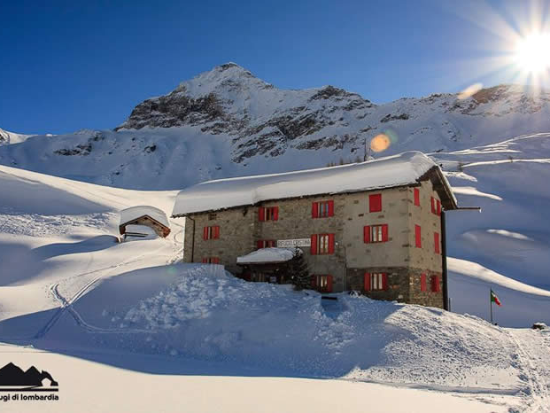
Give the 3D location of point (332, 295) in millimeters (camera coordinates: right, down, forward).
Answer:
(2783, 4301, 21790)

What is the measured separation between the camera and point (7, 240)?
3449 cm

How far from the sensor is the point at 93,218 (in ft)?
154

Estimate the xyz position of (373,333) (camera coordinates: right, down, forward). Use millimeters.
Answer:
(3523, 4554, 16133)

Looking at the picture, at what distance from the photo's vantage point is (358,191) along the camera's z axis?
23.4m

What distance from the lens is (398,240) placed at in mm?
21896

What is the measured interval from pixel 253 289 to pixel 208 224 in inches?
336

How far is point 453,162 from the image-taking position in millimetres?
67891

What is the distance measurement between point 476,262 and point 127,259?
27453mm

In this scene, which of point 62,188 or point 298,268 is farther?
point 62,188

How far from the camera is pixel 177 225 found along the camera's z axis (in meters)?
56.4

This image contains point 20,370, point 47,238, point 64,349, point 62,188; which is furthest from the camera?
point 62,188

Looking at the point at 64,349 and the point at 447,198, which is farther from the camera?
the point at 447,198

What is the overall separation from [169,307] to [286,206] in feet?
31.1

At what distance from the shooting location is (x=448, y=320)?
1814 centimetres

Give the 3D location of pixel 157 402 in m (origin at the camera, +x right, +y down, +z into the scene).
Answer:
(-2.04, 3.40, 7.89)

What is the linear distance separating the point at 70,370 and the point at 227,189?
62.8 feet

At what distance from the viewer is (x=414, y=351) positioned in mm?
14681

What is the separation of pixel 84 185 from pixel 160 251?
2943 centimetres

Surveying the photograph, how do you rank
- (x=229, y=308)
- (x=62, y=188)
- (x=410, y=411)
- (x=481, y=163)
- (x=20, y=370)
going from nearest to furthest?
(x=410, y=411), (x=20, y=370), (x=229, y=308), (x=62, y=188), (x=481, y=163)

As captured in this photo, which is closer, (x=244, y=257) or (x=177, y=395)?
(x=177, y=395)

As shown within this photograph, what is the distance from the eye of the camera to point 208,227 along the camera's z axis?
28843 mm

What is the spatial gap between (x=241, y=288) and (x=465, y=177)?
151 ft
